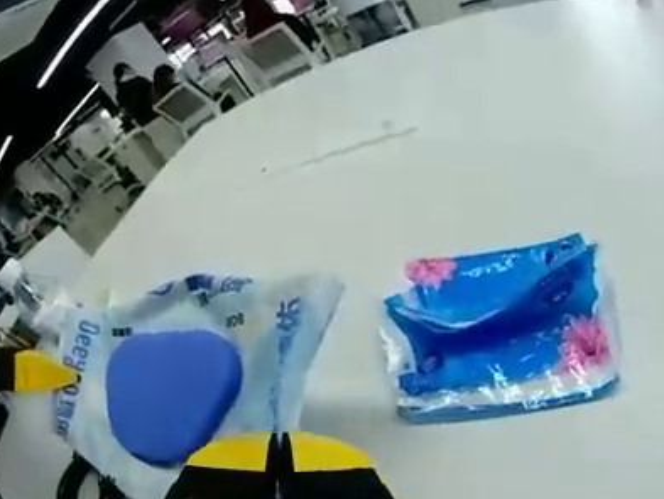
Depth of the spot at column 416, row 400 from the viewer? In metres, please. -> 0.181 m.
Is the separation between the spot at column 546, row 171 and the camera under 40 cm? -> Yes.
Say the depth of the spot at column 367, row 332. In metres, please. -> 0.240 m.
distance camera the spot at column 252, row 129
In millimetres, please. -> 755 mm.
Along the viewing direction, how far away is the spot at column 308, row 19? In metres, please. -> 2.624 m.
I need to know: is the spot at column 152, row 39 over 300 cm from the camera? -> Yes.
